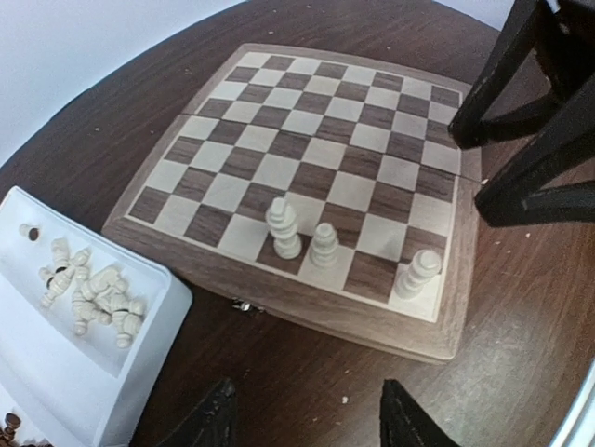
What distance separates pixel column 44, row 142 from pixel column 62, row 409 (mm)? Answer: 371 mm.
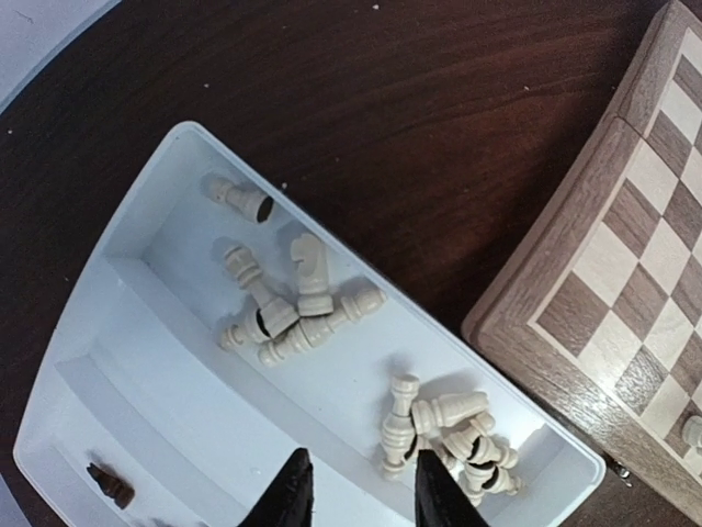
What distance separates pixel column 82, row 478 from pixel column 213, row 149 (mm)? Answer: 250 mm.
